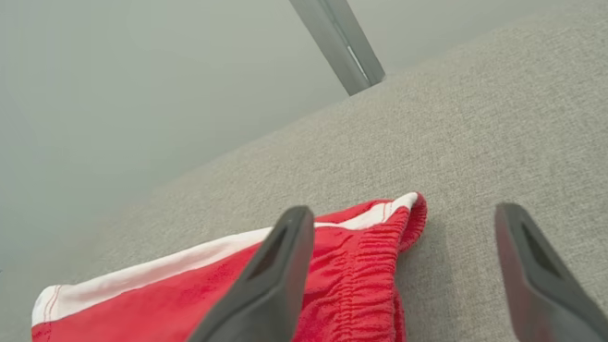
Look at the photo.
Depth-wise, which is further back, the point at (53, 314) or the point at (586, 81)? That's the point at (53, 314).
Depth-wise, which is further back, the point at (249, 166) or the point at (189, 239)? That's the point at (249, 166).
Depth-wise, which is further back, the point at (139, 94) or the point at (408, 287)? That's the point at (139, 94).
What's the z-distance of the point at (97, 266) from the camera? Somewhere near 437mm.
